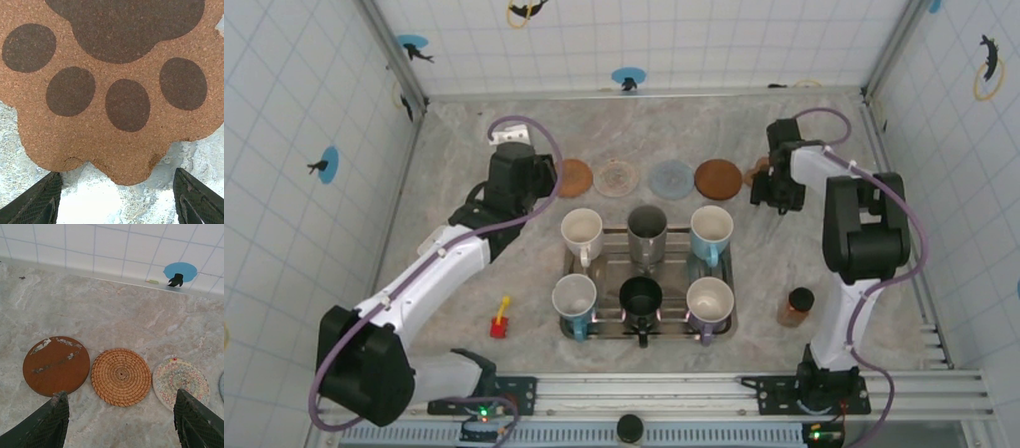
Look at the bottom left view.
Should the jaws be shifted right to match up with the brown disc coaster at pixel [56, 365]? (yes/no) No.
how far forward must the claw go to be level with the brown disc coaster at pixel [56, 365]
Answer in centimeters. Around 17.9 centimeters.
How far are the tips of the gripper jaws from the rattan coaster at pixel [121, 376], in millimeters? Around 228 millimeters.
